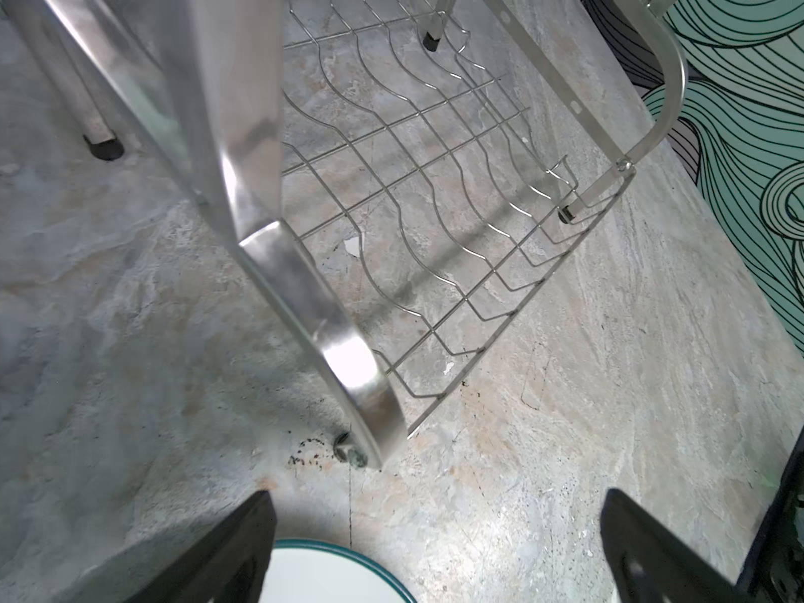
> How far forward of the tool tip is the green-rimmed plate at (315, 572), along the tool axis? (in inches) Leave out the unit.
1.6
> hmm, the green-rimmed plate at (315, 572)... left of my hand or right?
left
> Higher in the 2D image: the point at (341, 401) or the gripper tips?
the point at (341, 401)
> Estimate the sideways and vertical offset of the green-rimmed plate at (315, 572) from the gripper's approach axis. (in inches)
left 2.5 / down 4.3
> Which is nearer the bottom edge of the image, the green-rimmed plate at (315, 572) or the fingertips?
the green-rimmed plate at (315, 572)
